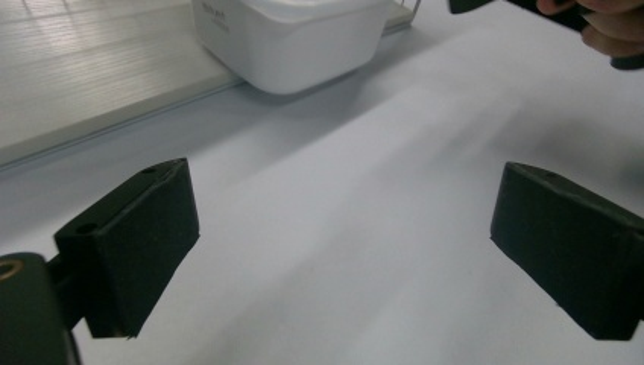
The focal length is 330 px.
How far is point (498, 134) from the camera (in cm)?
26.8
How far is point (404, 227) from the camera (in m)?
0.190
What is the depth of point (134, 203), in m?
0.069
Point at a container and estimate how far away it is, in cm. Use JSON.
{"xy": [289, 38], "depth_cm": 18.1}
